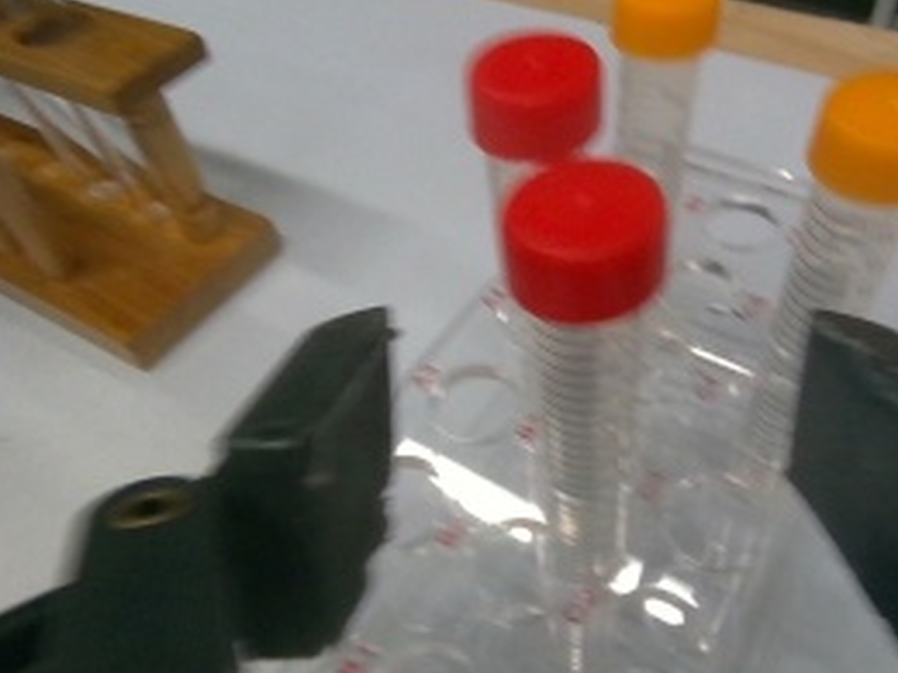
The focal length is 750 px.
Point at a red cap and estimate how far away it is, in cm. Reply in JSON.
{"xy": [585, 215], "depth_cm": 8.8}
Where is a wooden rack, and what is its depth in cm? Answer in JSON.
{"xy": [88, 226], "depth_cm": 27.5}
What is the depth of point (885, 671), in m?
0.170
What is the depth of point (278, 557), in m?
0.070
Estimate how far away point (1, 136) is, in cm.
32.2
